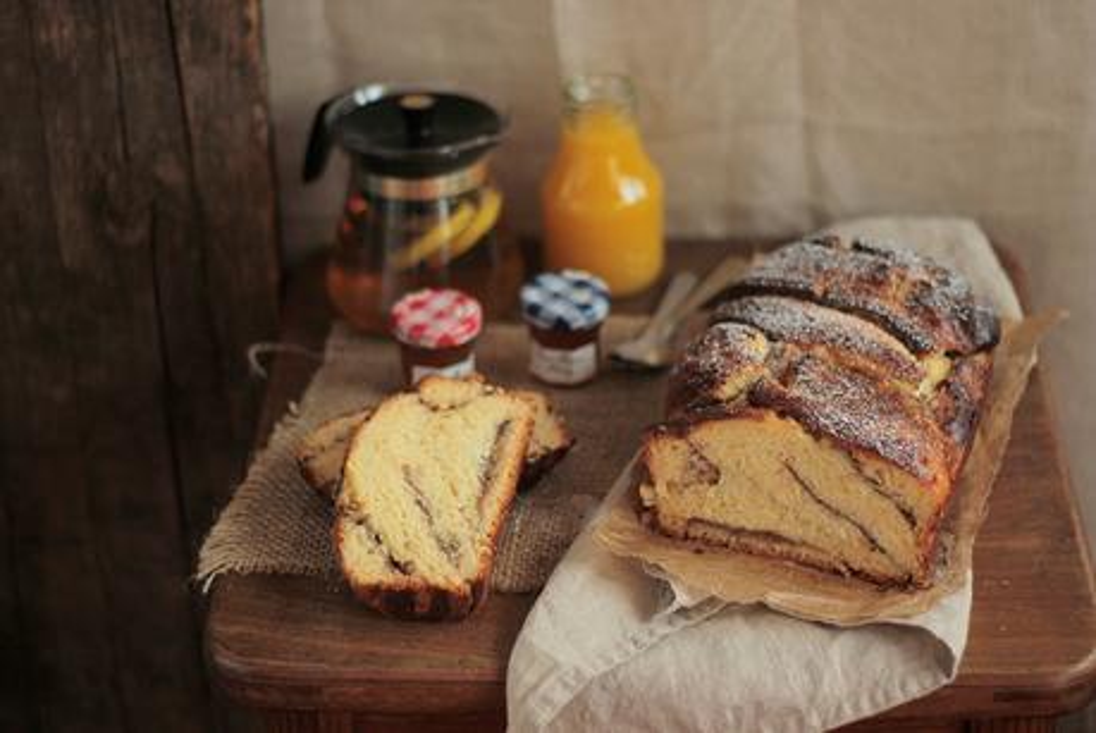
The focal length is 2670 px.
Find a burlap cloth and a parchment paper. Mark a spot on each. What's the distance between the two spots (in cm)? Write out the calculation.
Burlap cloth: at (364, 380), depth ≈ 175.5 cm
Parchment paper: at (827, 586), depth ≈ 151.9 cm
Difference in the image plane ≈ 30.3 cm
Depth difference = 175.5 − 151.9 = 23.6 cm
Straight-line distance = √(difference in the image plane² + depth difference²) = √(30.3² + 23.6²) = 38.4 cm
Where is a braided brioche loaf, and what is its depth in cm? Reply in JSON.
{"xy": [827, 409], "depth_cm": 152.8}
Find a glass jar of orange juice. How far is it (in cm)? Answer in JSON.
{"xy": [602, 189], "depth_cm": 180.8}
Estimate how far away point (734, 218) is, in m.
1.93
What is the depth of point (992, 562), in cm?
155.6
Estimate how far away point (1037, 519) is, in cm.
159.0
